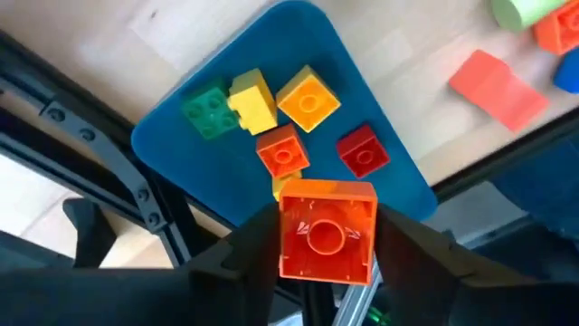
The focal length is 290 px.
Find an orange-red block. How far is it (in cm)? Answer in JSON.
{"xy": [485, 81], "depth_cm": 19.8}
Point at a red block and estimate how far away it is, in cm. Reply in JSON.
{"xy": [365, 158], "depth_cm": 23.7}
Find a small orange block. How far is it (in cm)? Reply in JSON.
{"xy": [282, 153], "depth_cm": 22.6}
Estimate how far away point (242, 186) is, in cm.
24.8
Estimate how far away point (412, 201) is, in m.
0.23
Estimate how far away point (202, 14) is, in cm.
18.2
